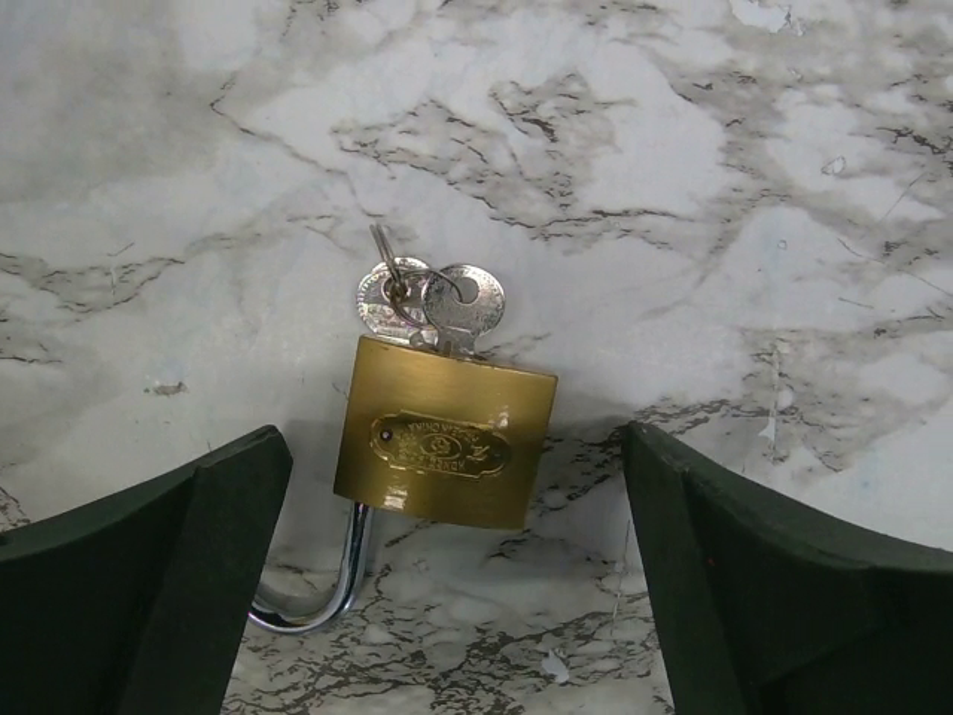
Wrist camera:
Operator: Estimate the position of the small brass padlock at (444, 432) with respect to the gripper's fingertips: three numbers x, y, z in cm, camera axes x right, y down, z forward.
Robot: (-0.1, -0.3, -1.4)
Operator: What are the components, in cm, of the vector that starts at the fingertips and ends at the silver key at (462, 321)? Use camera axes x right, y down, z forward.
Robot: (0.2, -3.0, -0.2)
